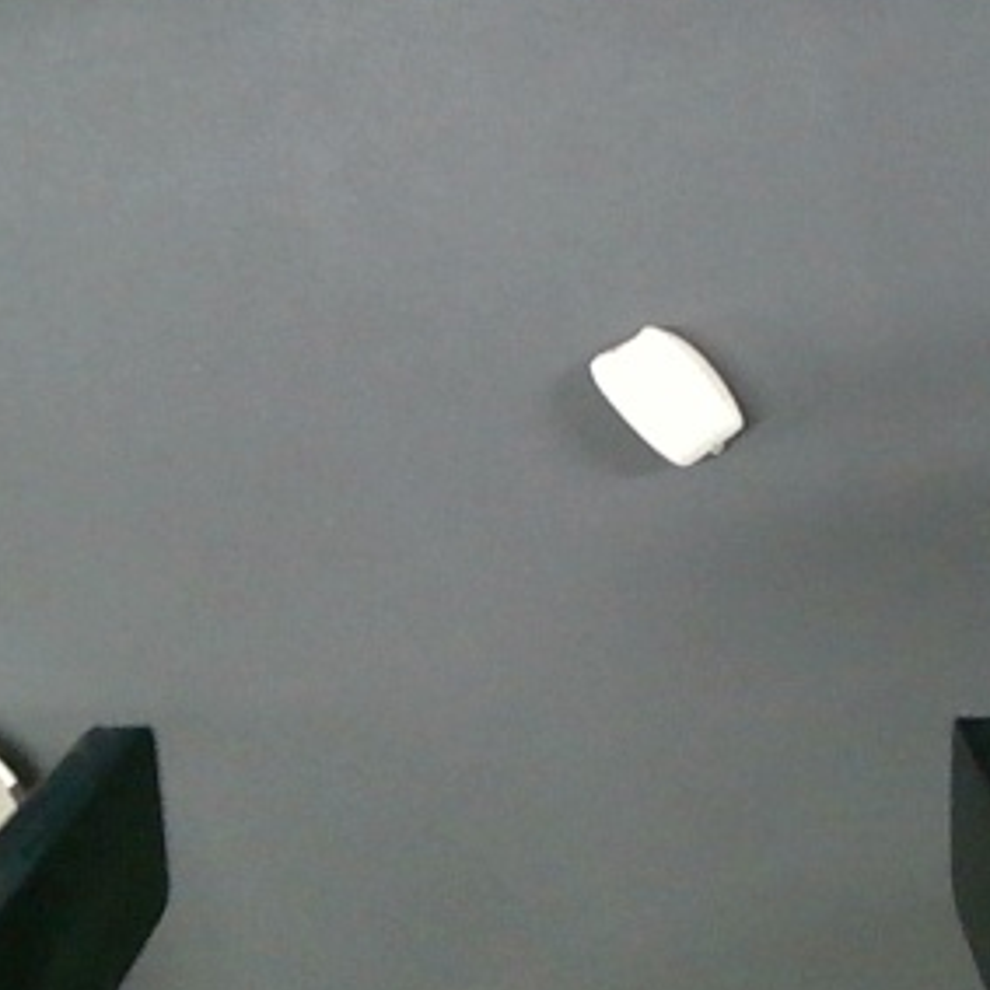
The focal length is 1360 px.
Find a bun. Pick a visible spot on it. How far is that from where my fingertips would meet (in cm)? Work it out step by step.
Where the fingertips would meet: at (562, 811), depth: about 16.4 cm
Bun: at (662, 393), depth: about 55.0 cm
Ahead = object depth - fingertip depth = 55.0 - 16.4 = 38.6 cm
Right of the fingertips: about 1.6 cm
Down from the fingertips: about -2.4 cm
Total distance = sqrt(ahead^2 + right^2 + down^2) = sqrt(38.6^2 + 1.6^2 + (-2.4)^2) = 38.7 cm
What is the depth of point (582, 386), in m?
0.57
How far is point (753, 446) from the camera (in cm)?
57.3
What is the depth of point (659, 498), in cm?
57.6
